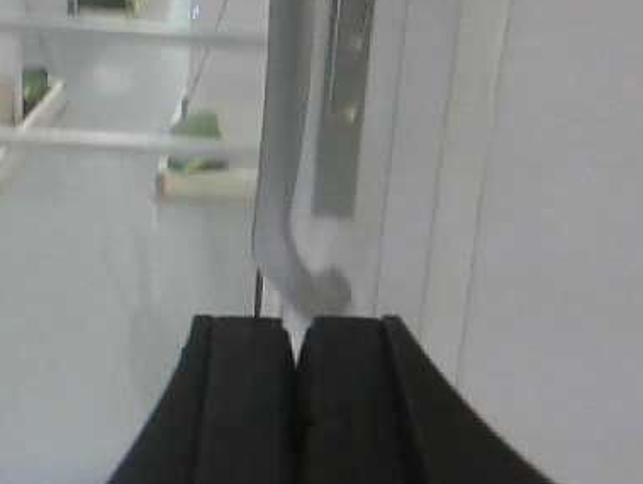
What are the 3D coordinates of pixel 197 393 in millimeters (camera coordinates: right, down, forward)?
(-14, 17, 98)

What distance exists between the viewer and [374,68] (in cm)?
49.2

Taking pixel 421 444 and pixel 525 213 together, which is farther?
pixel 525 213

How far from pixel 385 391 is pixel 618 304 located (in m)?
0.514

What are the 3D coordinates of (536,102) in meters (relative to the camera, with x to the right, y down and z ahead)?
(0.131, -0.085, 0.515)

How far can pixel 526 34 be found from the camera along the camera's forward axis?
1.630ft

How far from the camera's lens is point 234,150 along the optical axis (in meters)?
0.618

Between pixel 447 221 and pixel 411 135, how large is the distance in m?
0.063

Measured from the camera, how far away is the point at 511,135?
0.521 metres

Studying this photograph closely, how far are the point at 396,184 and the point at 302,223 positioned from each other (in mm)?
63

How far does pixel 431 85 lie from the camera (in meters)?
0.501

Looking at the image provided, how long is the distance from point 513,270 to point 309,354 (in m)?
0.469

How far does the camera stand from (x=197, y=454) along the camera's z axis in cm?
8.9

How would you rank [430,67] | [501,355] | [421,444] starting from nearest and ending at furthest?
[421,444] → [430,67] → [501,355]

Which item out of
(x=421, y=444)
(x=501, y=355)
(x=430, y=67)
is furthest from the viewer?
(x=501, y=355)

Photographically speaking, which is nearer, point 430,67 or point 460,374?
point 430,67

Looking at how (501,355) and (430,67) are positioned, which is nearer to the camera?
(430,67)

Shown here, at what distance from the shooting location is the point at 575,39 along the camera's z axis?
502 millimetres

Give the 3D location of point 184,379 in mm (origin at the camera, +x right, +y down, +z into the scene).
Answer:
(-16, 16, 101)

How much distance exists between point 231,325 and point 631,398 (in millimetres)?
553

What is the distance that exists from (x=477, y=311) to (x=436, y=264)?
4.6 cm

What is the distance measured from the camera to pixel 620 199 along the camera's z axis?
548 millimetres

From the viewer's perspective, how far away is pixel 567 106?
51.8 cm
